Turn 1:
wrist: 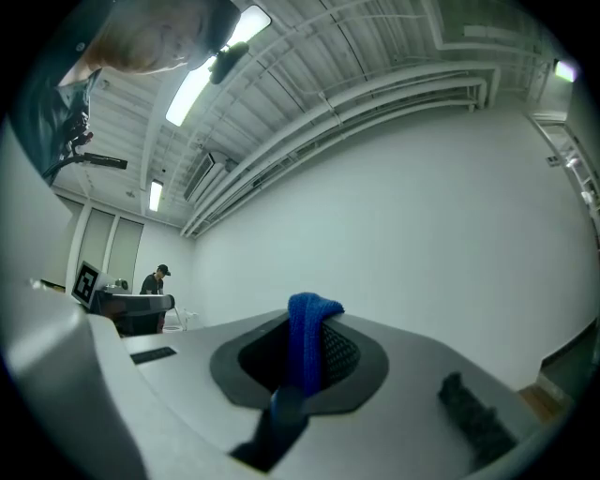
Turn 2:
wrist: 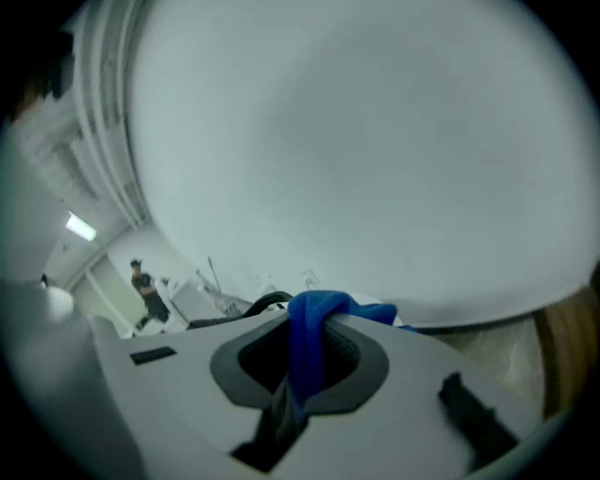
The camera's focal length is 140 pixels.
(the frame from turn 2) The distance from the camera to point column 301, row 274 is two feet.
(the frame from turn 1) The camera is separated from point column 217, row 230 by eight feet.
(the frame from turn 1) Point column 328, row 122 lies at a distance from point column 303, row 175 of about two feet.
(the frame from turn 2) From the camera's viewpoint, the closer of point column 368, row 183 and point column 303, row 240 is point column 368, row 183.
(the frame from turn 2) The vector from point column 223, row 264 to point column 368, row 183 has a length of four feet.
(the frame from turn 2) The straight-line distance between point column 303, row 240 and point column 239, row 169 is one foot.
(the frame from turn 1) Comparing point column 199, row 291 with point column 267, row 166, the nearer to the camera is point column 267, row 166.
